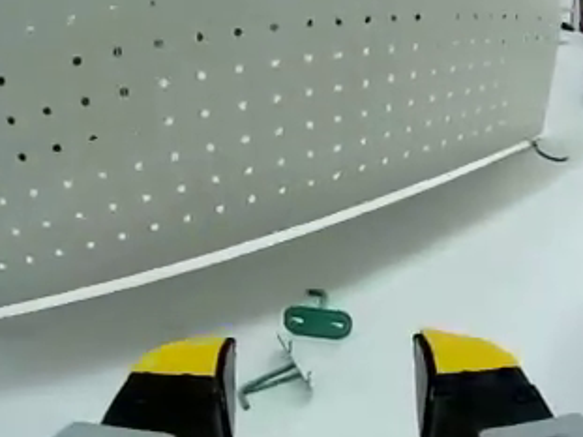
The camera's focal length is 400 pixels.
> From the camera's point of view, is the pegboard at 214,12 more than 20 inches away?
No.
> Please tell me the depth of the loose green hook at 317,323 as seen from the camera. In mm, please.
About 253 millimeters.
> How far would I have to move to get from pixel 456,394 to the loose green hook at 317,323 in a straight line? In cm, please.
About 18.1 centimeters.
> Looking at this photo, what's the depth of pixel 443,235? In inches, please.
The depth is 13.2 inches.
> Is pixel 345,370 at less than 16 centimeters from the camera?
No.
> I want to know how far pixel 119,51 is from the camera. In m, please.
I'd say 0.205 meters.
